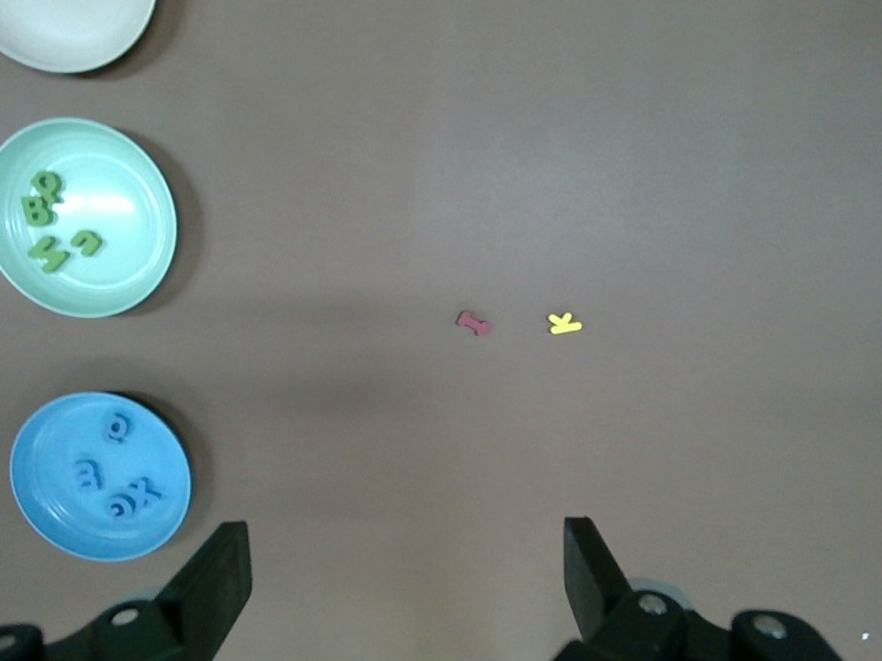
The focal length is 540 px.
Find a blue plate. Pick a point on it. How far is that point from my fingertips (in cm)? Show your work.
Where the fingertips would meet: at (408, 526), depth ≈ 16.4 cm
Blue plate: at (99, 468), depth ≈ 60.1 cm
Forward = object depth − fingertip depth = 60.1 − 16.4 = 43.7 cm
Right of the fingertips ≈ -38.1 cm
Down from the fingertips ≈ 9.5 cm
Straight-line distance = √(forward² + right² + down²) = √(43.7² + (-38.1)² + 9.5²) = 58.7 cm
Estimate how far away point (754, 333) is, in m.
0.581
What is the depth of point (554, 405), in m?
0.595
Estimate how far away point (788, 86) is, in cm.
53.8
